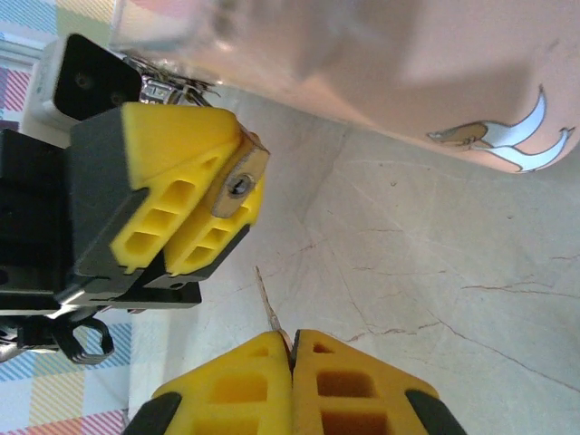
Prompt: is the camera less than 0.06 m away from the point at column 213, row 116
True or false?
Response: false

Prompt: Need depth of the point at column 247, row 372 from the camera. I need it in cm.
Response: 7.1 cm

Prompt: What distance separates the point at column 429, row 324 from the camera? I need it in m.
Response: 0.127 m

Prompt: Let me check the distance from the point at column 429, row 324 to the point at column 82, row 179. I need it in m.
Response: 0.132 m

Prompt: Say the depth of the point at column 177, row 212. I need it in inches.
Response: 4.9 in

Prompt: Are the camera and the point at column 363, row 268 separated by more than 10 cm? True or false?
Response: true

